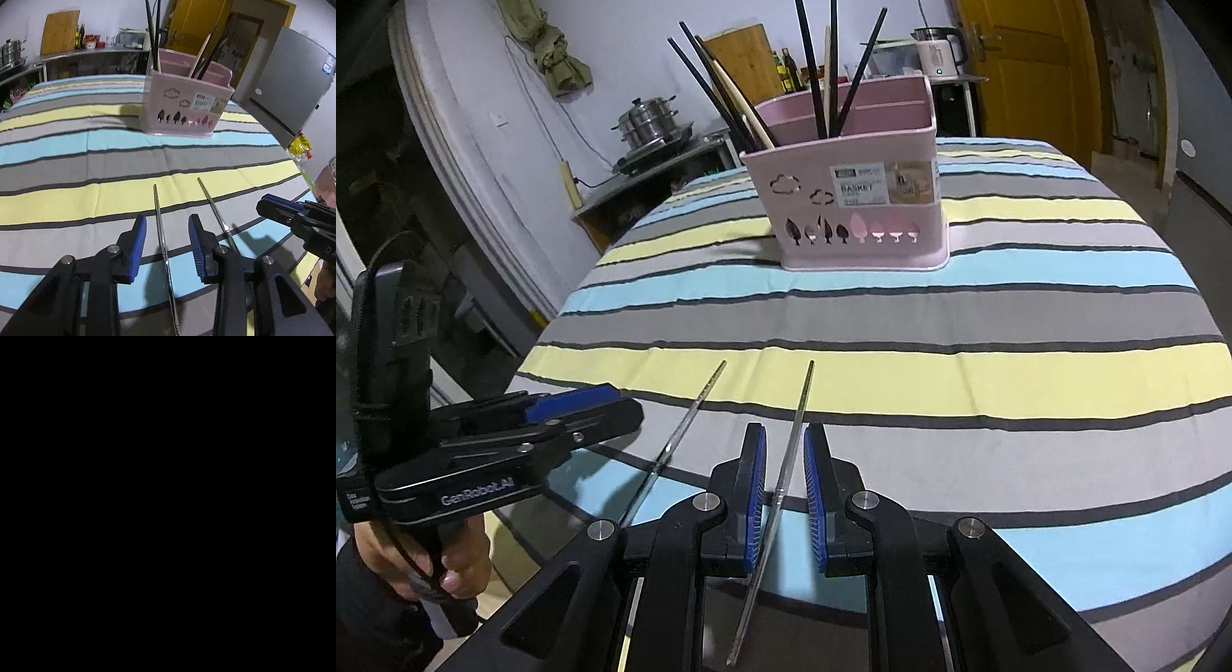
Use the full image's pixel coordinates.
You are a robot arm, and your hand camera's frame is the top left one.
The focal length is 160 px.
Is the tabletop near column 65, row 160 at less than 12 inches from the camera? Yes
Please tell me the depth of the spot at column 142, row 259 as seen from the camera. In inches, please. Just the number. 5.3
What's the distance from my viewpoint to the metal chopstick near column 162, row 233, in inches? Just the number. 6.3
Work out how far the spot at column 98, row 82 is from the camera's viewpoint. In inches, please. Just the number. 15.8
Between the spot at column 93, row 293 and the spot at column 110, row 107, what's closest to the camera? spot at column 93, row 293
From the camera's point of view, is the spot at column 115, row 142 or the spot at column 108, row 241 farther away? spot at column 115, row 142
